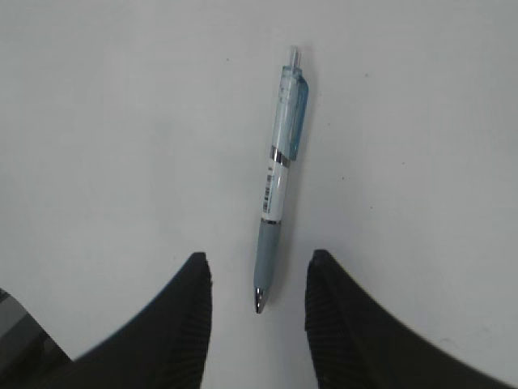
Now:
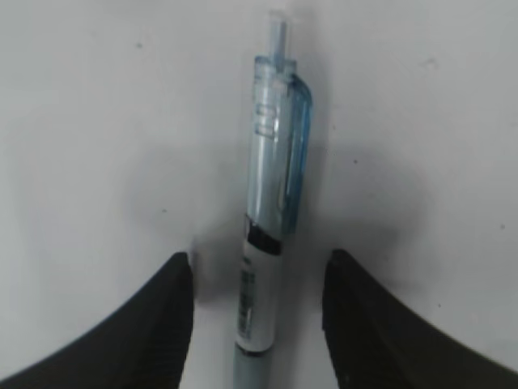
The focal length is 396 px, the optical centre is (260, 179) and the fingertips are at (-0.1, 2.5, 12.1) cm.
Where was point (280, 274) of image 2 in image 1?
[287, 179]
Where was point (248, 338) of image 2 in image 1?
[268, 212]
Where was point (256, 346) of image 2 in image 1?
[272, 217]
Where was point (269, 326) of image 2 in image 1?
[280, 207]
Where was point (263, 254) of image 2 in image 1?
[279, 164]
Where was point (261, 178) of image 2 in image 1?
[281, 123]
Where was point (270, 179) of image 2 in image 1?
[285, 124]
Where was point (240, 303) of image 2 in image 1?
[265, 193]
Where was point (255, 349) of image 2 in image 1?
[272, 219]
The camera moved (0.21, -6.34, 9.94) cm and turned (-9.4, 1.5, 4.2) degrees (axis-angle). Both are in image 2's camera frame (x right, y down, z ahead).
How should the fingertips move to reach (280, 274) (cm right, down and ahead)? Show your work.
Same point in image 1: (287, 179)
Lens distortion: small
Without the rotation = (287, 179) rotated by (9.4, -1.5, -4.2) degrees = (274, 112)
Disparity in y = 112 - 274 = -162 px
Pixels from centre = 112 - 179 = -67 px
Depth = (focal length * move down - pixels from centre * move ahead) / disparity = (396 * (-6.34) - (-67) * 9.94) / (-162) = (-2510.64 - (-665.98)) / (-162) = -1844.66 / (-162) = 11.4 cm
Right of the camera = (x - centre x) * depth / focal length = (280 - 260) * 11.4 / 396 = 0.6 cm
Down from the camera = (y - centre y) * depth / focal length = (274 - 179) * 11.4 / 396 = 2.7 cm
Offset = (right, down, depth) - fingertips = (0.6, 2.7, 11.4) - (-0.1, 2.5, 12.1) = (0.7, 0.2, -0.7) cm
Between the fingers? yes
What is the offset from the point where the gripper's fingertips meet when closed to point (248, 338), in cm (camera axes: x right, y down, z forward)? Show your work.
Same point in image 1: (268, 212)
Lens distortion: small
Without the rotation = (268, 212) rotated by (9.4, -1.5, -4.2) degrees = (258, 147)
Disparity in y = 147 - 338 = -191 px
Pixels from centre = 147 - 179 = -32 px
Depth = (focal length * move down - pixels from centre * move ahead) / disparity = (396 * (-6.34) - (-32) * 9.94) / (-191) = (-2510.64 - (-318.08)) / (-191) = -2192.56 / (-191) = 11.5 cm
Right of the camera = (x - centre x) * depth / focal length = (248 - 260) * 11.5 / 396 = -0.3 cm
Down from the camera = (y - centre y) * depth / focal length = (338 - 179) * 11.5 / 396 = 4.6 cm
Offset = (right, down, depth) - fingertips = (-0.3, 4.6, 11.5) - (-0.1, 2.5, 12.1) = (-0.2, 2.1, -0.6) cm
Between the fingers? maybe
